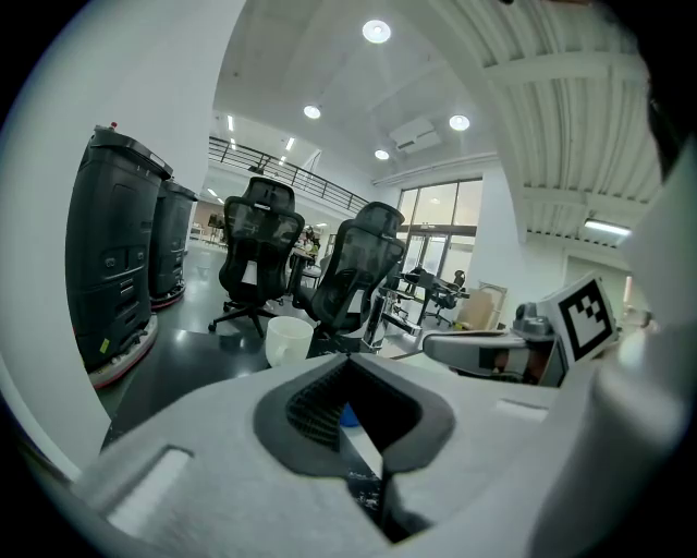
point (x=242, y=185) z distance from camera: 4.3 metres
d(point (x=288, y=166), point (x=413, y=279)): 5.7 metres
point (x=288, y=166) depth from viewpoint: 5.0 metres
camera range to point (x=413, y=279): 1.9 metres
